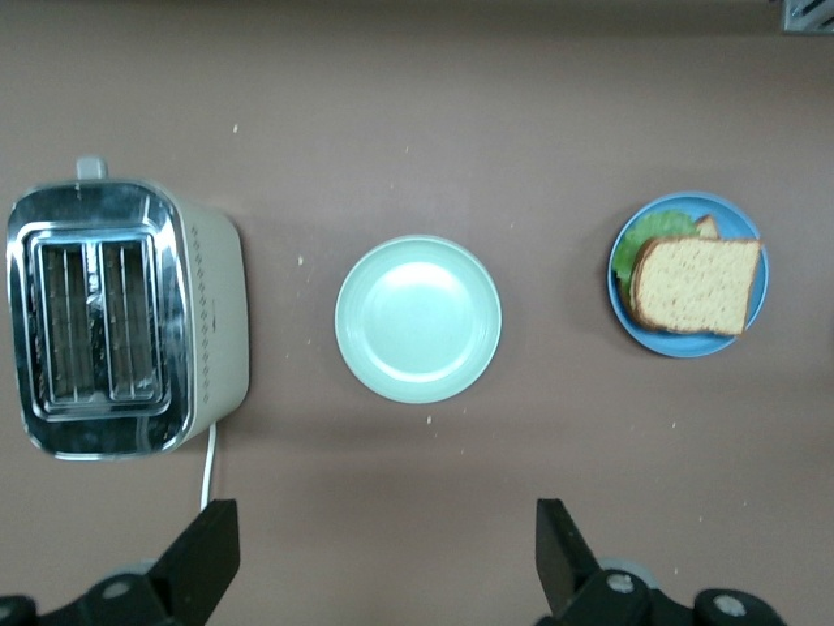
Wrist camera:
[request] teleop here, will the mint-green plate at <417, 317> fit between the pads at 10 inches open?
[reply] yes
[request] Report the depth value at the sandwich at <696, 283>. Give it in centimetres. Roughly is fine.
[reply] Its depth is about 57 centimetres.
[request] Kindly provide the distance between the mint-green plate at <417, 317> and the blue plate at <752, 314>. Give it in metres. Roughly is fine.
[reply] Close to 0.41 metres.
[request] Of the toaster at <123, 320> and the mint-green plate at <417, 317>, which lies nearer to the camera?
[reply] The closer one is the toaster.
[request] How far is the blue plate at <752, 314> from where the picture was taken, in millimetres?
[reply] Estimated at 614 millimetres.
